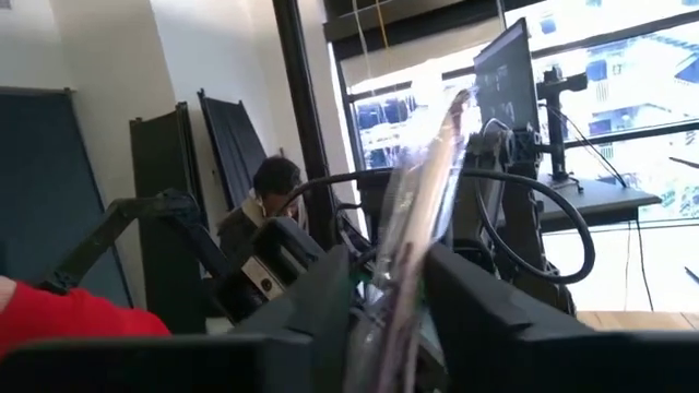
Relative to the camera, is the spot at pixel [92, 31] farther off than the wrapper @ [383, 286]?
Yes

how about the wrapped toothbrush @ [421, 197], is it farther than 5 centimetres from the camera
Yes

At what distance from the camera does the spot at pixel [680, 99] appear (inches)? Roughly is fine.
About 105 inches.

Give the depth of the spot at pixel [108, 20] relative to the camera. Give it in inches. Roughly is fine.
Looks like 81 inches.

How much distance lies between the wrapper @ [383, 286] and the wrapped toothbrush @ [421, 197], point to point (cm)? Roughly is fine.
Roughly 3 centimetres.

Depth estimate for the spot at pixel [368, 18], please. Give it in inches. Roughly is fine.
That's 118 inches.

